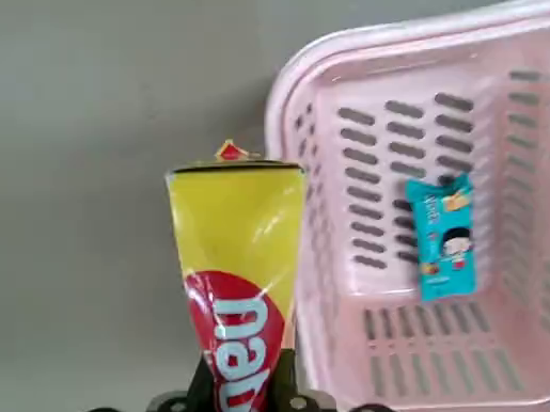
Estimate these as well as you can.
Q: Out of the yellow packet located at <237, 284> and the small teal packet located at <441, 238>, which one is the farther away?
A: the small teal packet
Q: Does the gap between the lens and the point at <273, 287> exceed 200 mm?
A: nope
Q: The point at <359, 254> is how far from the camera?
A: 417 mm
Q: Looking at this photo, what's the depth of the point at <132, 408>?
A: 525 mm
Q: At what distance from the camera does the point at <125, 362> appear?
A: 499 mm
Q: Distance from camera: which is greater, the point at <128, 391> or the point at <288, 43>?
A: the point at <128, 391>
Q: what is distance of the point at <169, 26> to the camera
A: 361 mm
